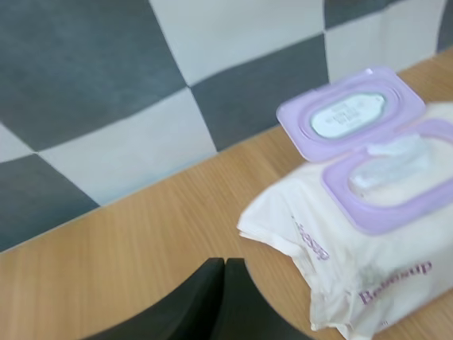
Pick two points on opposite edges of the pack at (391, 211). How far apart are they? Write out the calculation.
Physical size ≈ 19.0 cm
Edge pixels: (315, 90), (443, 293)
Apparent size = √((443 - 315)² + (293 - 90)²) = 240 px
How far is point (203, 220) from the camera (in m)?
0.321
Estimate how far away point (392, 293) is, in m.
0.201
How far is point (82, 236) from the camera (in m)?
0.338
